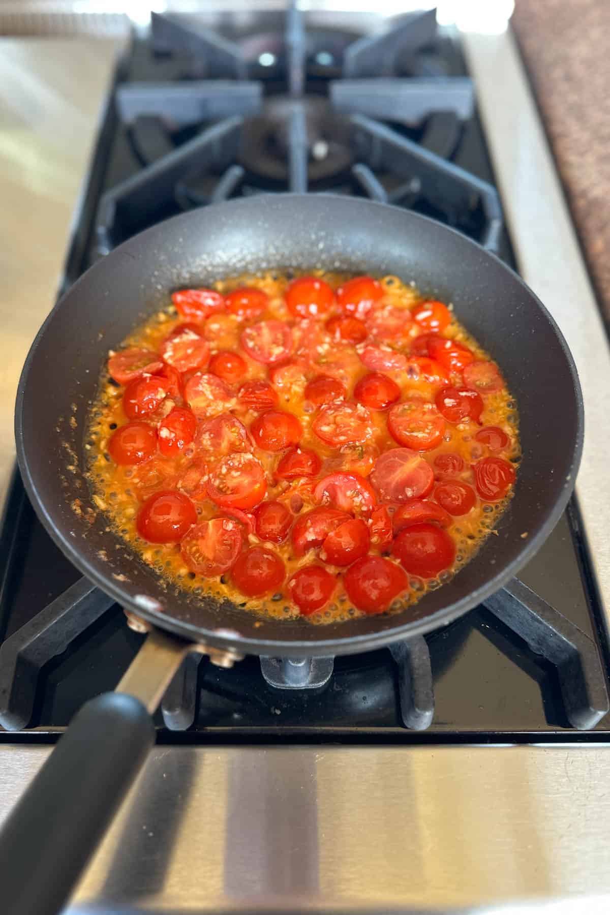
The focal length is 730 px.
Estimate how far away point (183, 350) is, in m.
0.400
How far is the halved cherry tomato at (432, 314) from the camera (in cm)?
40.7
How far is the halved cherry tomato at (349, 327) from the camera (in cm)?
41.3
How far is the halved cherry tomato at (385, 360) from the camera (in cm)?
39.7
